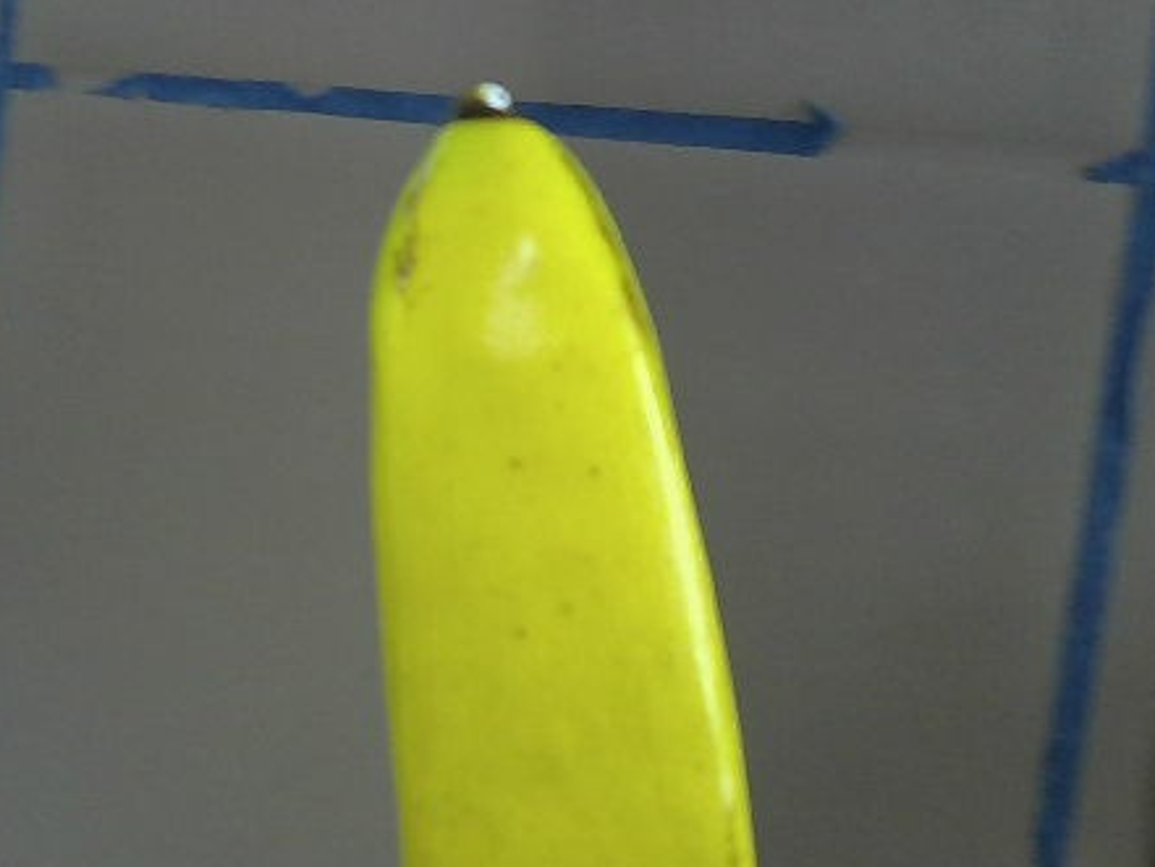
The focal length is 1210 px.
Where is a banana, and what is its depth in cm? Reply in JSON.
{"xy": [574, 826], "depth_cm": 12.3}
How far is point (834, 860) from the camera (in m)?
0.37
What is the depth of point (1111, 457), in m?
0.34
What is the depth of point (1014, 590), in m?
0.35
